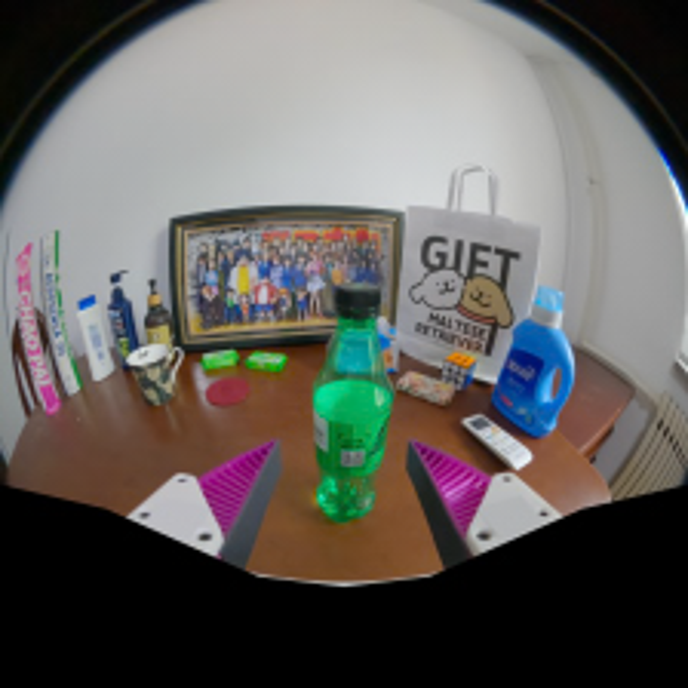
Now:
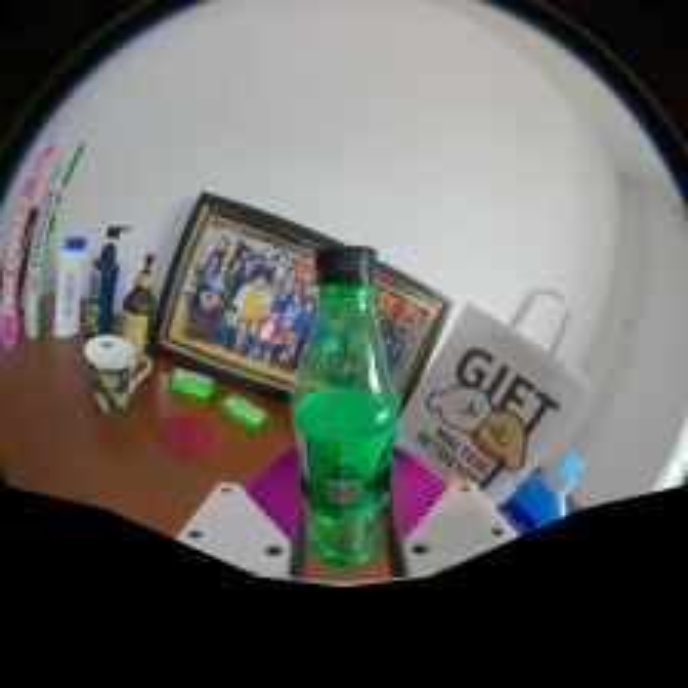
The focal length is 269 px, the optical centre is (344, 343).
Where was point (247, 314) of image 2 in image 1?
[243, 289]
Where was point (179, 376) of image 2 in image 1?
[208, 357]
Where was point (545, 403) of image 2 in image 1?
[506, 257]
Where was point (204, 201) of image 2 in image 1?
[175, 224]
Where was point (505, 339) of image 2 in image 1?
[449, 219]
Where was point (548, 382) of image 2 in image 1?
[500, 238]
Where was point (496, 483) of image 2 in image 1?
[497, 344]
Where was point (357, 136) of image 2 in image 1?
[269, 123]
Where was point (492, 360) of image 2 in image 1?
[447, 240]
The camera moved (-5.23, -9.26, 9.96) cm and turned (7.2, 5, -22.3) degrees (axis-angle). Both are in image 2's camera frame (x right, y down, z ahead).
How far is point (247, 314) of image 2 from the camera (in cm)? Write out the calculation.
Same point in image 1: (243, 289)
Lens distortion: too large to triangulate
Depth ≈ 51.7 cm
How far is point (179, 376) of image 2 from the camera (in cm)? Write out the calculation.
Same point in image 1: (208, 357)
Lens distortion: too large to triangulate
Depth ≈ 42.8 cm
